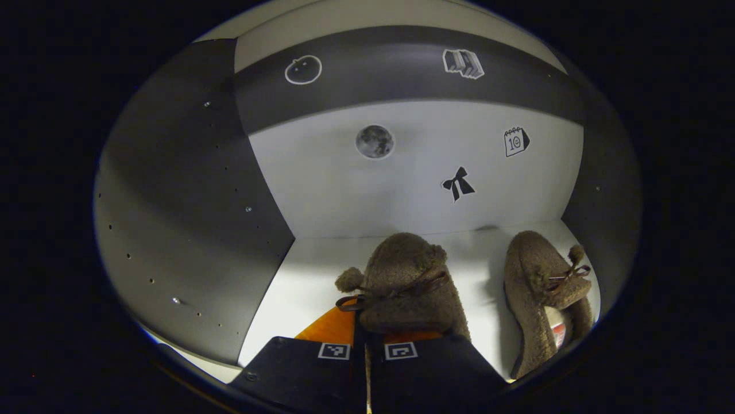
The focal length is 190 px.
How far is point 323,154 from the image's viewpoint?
18.6cm

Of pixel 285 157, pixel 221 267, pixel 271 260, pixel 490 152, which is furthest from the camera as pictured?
pixel 271 260

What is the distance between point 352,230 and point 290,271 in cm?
11.8

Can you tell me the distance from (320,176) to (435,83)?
0.556 feet

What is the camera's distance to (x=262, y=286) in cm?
19.3

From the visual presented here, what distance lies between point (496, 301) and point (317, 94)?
32.1 cm

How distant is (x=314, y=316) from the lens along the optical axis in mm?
179

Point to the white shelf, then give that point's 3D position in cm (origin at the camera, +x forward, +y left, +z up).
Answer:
[298,287], at (21.9, 9.4, -12.2)

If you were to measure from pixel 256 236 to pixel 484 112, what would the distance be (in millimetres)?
313

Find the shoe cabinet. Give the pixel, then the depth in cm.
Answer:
(402, 190), 20.6 cm

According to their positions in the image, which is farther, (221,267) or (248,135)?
(248,135)

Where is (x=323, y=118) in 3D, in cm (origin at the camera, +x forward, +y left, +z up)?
(15.9, 4.4, 10.3)

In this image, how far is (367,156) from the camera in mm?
183

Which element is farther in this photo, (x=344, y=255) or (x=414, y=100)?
(x=344, y=255)

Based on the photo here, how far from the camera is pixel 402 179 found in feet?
0.645

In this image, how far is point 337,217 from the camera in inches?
9.60

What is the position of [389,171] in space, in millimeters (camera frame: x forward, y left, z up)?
(192, -24, 46)

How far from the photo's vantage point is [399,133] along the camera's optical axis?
164 mm

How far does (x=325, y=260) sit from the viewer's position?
25.5 centimetres
